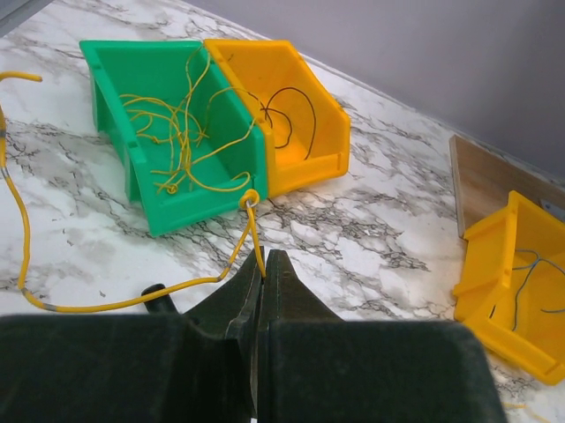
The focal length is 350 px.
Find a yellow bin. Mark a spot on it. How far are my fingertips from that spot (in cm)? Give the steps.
Where the fingertips would meet: at (270, 259), depth ~ 14.9 cm
Yellow bin: at (266, 70), depth ~ 42.9 cm
Forward = object depth - fingertip depth = 42.9 - 14.9 = 28.0 cm
Right of the fingertips ~ -1.7 cm
Down from the fingertips ~ -19.9 cm
Straight-line distance = sqrt(forward**2 + right**2 + down**2) = sqrt(28.0**2 + (-1.7)**2 + (-19.9)**2) = 34.4 cm
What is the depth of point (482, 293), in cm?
36.5
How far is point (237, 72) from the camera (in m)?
0.415
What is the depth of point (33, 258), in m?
0.272
